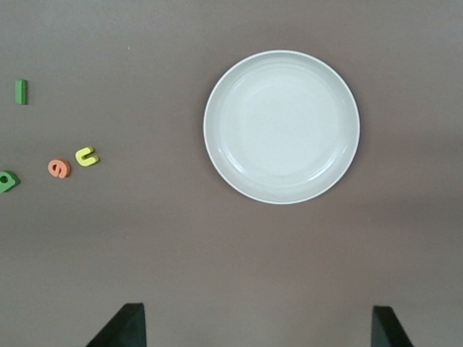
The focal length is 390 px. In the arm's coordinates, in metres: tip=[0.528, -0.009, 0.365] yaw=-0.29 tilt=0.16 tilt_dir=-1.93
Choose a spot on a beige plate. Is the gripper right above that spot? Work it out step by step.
Beige plate: at (281, 127)
Going straight down, the gripper lands at: (279, 144)
Offset right in the image: about 0.002 m
Offset up in the image: about 0.024 m
Image right, in the arm's axes = (cos(yaw), sin(yaw)) = (cos(-0.29), sin(-0.29)) = (0.958, -0.286)
Image up, in the arm's axes = (-sin(yaw), cos(yaw)) = (0.286, 0.958)
Move = offset right * image right + offset up * image up = 0.002 * (0.958, -0.286) + 0.024 * (0.286, 0.958) = (0.009, 0.022) m
New position = tip + move = (0.528, -0.009) + (0.009, 0.022) = (0.537, 0.013) m
Length of the move = sqrt(0.009^2 + 0.022^2) = 0.024 m
Lined up (within 0.02 m)? 0.024 >= 0.02, so no
